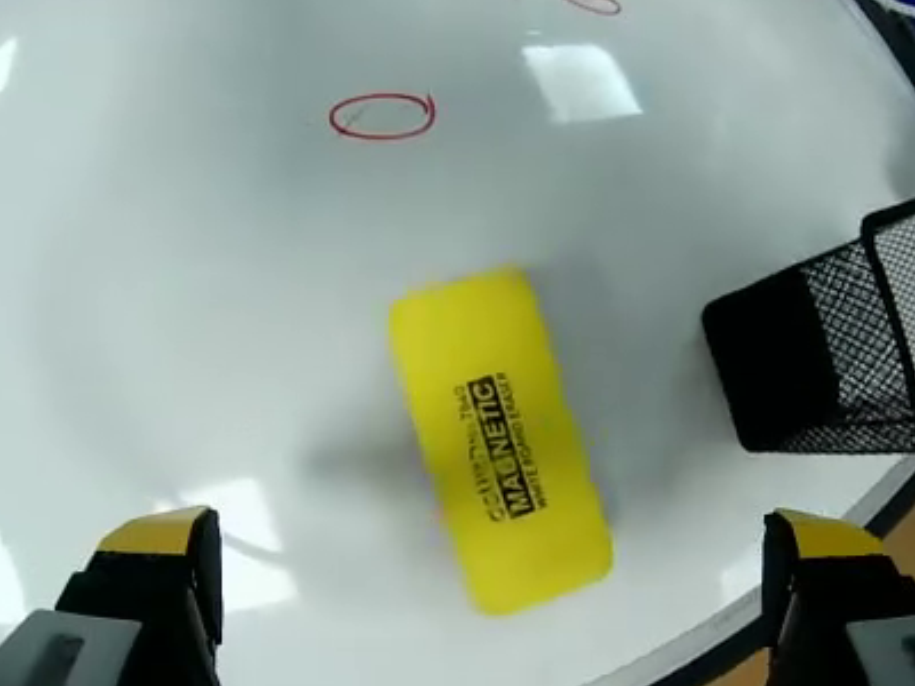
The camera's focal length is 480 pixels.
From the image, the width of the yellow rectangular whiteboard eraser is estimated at 4.8 cm.
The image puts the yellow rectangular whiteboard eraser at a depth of 14.6 cm.
